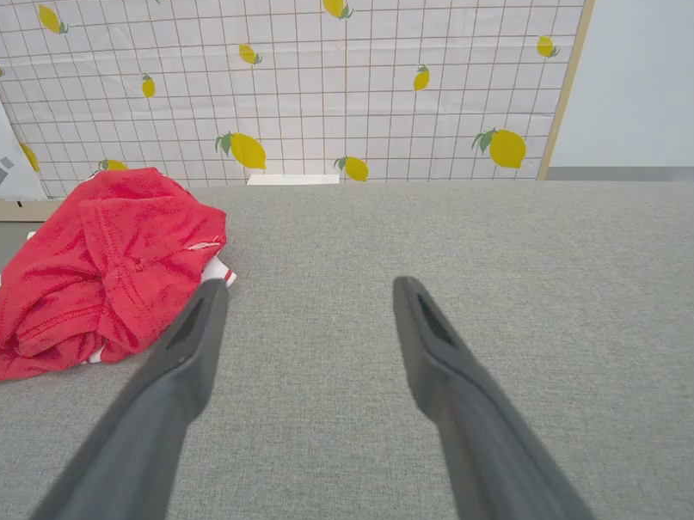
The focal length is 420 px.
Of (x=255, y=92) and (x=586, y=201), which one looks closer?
(x=586, y=201)

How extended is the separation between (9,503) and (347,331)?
0.720 feet

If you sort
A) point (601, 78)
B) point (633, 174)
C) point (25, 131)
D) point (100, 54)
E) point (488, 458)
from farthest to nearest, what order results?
point (633, 174) > point (601, 78) > point (25, 131) > point (100, 54) > point (488, 458)

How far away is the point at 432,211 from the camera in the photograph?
428mm

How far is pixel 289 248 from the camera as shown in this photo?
1.205 ft

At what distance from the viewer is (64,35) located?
2.617 ft

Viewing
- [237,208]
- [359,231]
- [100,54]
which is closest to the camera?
[359,231]

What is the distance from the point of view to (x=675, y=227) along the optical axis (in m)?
0.407

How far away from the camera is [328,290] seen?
0.323 metres

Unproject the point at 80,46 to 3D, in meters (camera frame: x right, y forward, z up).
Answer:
(-0.562, 0.813, 0.456)

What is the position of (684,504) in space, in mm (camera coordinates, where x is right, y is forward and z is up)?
(163, 213, -119)

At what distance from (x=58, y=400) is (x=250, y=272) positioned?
16.4 centimetres

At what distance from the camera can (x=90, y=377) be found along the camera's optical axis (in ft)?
0.853

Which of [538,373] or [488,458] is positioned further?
[538,373]

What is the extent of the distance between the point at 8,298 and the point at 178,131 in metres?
0.774

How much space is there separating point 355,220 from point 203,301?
0.322 metres

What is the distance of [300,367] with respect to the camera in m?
0.266

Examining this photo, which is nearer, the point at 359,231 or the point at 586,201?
the point at 359,231

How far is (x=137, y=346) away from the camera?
0.255 m

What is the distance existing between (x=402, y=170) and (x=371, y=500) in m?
0.865

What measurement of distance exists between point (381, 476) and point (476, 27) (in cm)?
86.0

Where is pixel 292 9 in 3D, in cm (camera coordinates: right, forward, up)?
(-10.4, 79.5, 48.6)

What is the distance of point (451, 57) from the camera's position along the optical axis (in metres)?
0.858
